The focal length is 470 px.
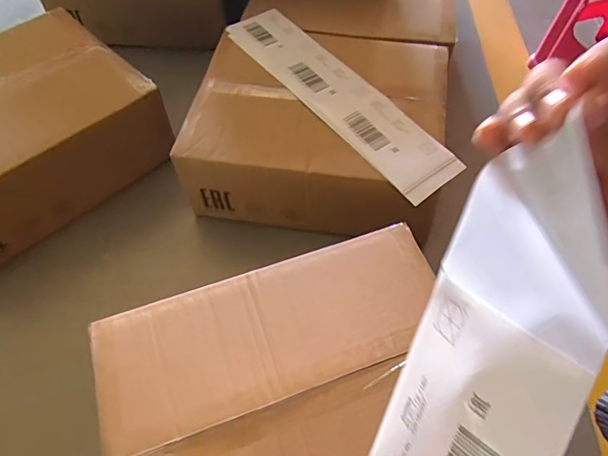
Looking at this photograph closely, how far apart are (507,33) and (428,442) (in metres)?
1.047

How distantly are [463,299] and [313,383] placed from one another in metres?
0.272

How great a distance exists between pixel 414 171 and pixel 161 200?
43.0 centimetres

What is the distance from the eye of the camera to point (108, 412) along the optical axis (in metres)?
0.474

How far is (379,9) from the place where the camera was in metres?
0.866

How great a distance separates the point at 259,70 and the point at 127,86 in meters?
0.206

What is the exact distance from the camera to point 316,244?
0.788 meters

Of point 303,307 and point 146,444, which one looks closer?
point 146,444

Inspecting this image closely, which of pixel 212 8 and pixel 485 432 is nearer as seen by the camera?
pixel 485 432

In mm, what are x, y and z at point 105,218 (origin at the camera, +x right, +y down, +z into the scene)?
(-329, -16, 791)

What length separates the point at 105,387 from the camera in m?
0.489

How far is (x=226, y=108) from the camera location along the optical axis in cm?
69.0

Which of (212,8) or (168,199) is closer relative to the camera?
(168,199)

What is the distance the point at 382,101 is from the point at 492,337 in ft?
1.737

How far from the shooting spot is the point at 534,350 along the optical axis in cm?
20.6

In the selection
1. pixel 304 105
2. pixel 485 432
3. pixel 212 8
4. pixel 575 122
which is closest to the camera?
pixel 575 122

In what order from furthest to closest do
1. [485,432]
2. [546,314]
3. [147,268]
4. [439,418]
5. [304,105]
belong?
1. [147,268]
2. [304,105]
3. [439,418]
4. [485,432]
5. [546,314]

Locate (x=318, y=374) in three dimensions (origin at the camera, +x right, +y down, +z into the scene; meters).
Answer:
(0.015, 0.152, 0.483)

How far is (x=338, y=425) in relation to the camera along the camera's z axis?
458 mm

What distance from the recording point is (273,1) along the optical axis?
0.871 metres

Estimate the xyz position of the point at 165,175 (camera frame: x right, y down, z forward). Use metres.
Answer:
(-0.237, -0.089, 0.811)

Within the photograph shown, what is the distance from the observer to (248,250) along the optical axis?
2.634ft

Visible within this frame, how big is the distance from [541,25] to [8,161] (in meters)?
1.048
